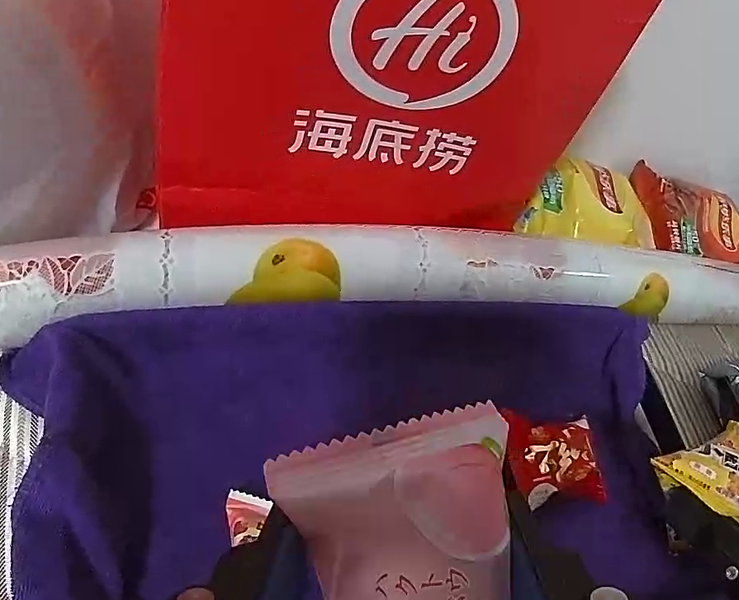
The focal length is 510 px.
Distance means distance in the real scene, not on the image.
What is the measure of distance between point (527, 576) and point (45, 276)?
0.213 m

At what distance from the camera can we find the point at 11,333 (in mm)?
192

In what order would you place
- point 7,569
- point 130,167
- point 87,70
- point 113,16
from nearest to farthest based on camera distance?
point 7,569 → point 87,70 → point 113,16 → point 130,167

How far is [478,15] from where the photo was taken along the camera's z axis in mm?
196

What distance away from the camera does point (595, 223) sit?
1.192 ft

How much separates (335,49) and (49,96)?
0.127 m

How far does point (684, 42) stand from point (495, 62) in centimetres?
26.1

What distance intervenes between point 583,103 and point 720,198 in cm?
32.9

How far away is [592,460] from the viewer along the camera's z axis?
0.242 m

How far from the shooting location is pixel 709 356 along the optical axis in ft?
1.251

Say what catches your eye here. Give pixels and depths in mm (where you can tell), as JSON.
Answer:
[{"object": "pink peach snack packet", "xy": [409, 569], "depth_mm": 100}, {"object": "pink-and-white wrapped snack", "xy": [248, 520]}, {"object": "small red snack", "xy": [554, 458], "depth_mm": 235}, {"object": "purple cloth", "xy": [145, 429], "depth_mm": 210}]

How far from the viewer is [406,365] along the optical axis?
0.879ft

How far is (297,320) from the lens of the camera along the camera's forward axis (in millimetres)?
240

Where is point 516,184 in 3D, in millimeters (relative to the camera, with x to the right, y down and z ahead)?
(87, -71, 292)

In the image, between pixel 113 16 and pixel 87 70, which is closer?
pixel 87 70

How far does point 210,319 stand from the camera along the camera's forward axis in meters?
0.225

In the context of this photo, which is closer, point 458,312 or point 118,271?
point 118,271

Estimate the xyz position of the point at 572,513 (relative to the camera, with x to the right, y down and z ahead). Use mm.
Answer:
(108, 112, 237)
